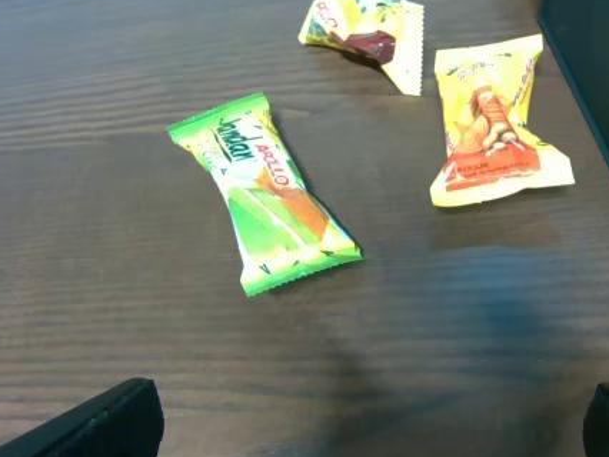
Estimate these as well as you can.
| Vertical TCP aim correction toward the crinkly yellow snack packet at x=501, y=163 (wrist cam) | up |
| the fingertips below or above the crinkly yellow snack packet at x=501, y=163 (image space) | below |
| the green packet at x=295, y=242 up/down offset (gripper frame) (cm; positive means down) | +2.1 |
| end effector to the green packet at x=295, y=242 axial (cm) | 12.0 |
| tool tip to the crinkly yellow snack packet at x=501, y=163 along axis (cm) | 14.0 |
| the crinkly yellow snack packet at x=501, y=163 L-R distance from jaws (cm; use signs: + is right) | +6.2 |
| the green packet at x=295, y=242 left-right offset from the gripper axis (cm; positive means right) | -3.3 |
